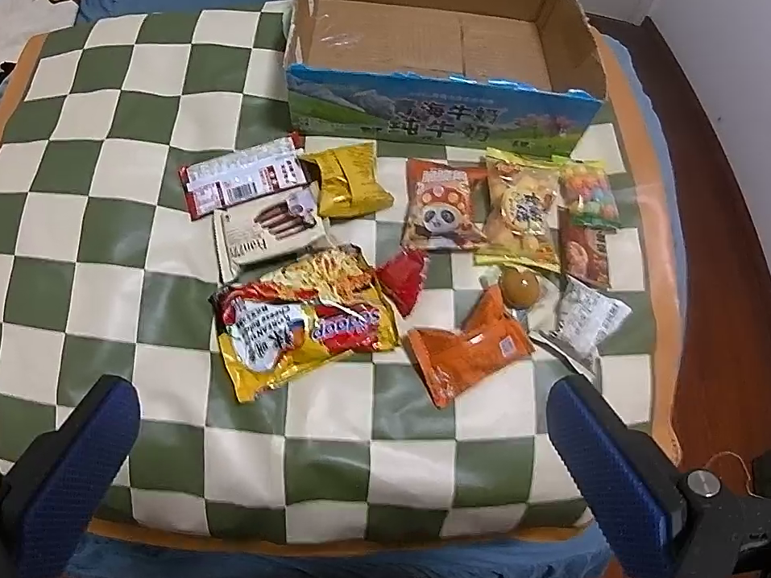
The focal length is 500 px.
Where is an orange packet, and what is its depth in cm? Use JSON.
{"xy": [452, 360], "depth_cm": 40.2}
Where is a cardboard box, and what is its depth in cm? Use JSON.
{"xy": [425, 43], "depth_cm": 54.7}
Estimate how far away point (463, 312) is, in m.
0.434
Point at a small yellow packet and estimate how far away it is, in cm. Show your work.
Location: (349, 182)
Edges: (337, 147), (359, 216)
Size in the image = √((359 - 337)² + (216 - 147)²) = 72 px
Physical size ≈ 6.7 cm
Distance = focal length · physical size / size in the image = 500 · 6.7 / 72 = 46.5 cm
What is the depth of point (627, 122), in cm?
49.4
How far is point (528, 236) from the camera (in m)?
0.453
